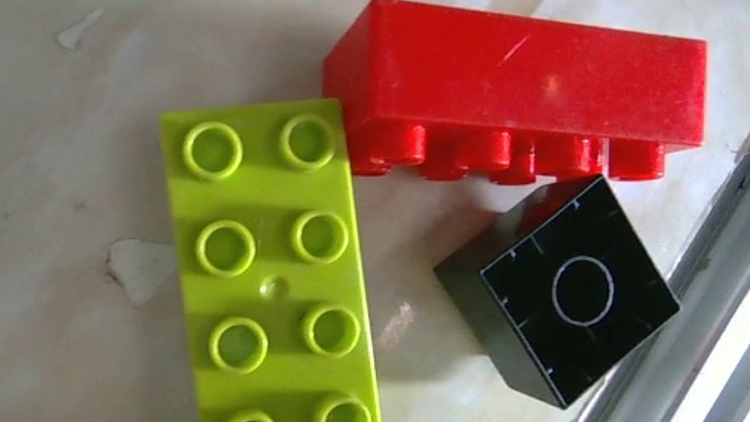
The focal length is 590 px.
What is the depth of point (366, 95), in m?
0.092
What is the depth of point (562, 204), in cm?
10.8
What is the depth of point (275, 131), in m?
0.099
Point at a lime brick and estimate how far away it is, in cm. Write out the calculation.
Position in the image: (257, 174)
Opposite edges: (184, 299), (361, 276)
Apparent size = √((361 − 184)² + (299 − 276)²) = 178 px
Real size ≈ 3.0 cm
Distance = focal length × real size / apparent size = 590 × 3.0 / 178 = 9.9 cm
